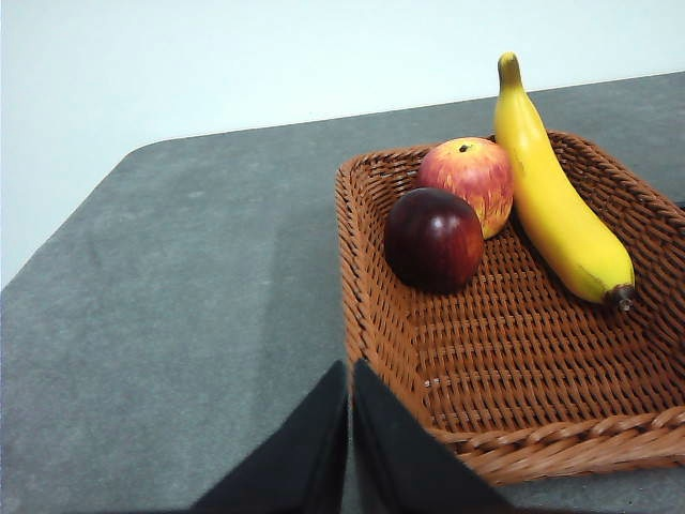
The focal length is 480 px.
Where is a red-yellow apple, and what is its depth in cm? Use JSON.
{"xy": [467, 166], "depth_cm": 33.1}
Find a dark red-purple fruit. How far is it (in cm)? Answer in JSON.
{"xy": [434, 232], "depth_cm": 29.4}
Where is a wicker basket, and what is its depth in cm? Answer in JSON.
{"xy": [538, 382], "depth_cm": 25.2}
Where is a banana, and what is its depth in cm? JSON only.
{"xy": [579, 246], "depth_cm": 28.7}
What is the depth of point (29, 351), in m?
0.329
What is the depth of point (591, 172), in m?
0.350
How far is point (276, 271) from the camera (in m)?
0.379
